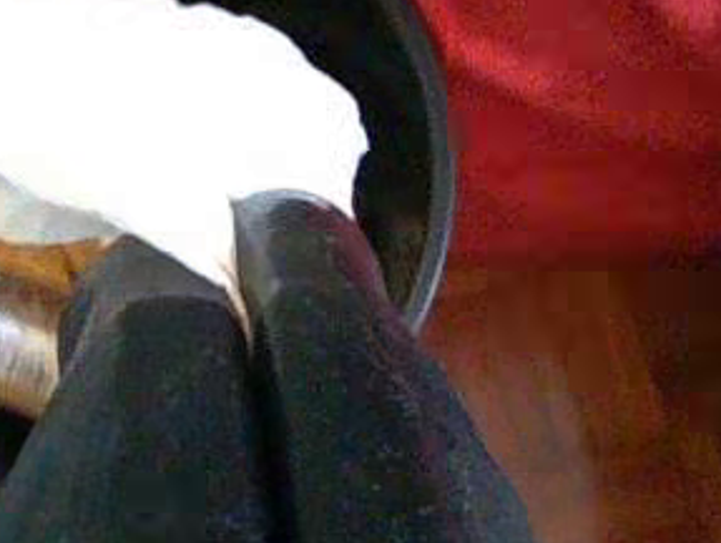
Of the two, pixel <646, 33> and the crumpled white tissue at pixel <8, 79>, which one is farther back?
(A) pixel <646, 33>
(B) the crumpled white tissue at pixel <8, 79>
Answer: (A) pixel <646, 33>
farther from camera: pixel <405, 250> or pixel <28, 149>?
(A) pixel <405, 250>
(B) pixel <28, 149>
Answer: (A) pixel <405, 250>
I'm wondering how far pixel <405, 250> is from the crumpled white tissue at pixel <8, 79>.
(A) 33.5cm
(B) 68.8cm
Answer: (A) 33.5cm
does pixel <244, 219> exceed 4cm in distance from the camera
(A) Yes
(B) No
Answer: (A) Yes
